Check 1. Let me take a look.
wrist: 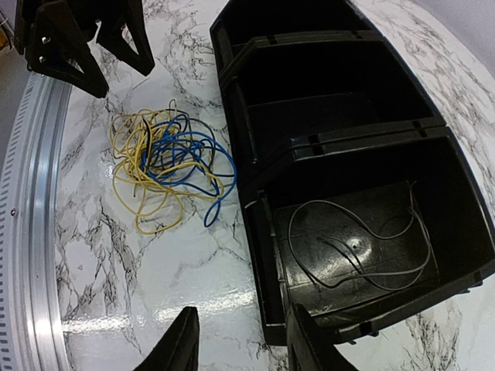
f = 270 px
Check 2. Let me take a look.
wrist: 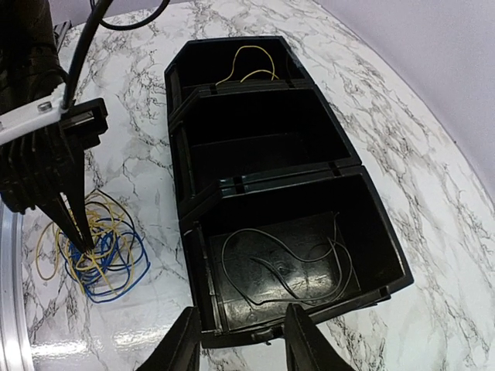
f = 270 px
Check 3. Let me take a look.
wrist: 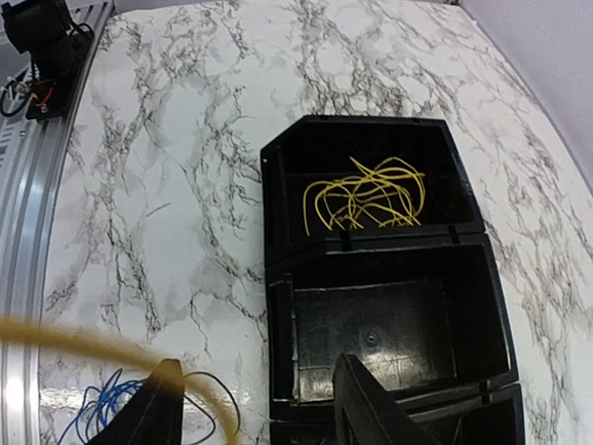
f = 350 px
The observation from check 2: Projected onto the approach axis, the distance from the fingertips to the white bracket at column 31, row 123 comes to 3.5 centimetres.
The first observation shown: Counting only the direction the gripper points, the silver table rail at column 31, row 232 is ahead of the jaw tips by 13.5 centimetres.
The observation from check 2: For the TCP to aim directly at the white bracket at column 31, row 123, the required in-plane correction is 9.7 centimetres to the left and 7.1 centimetres up.
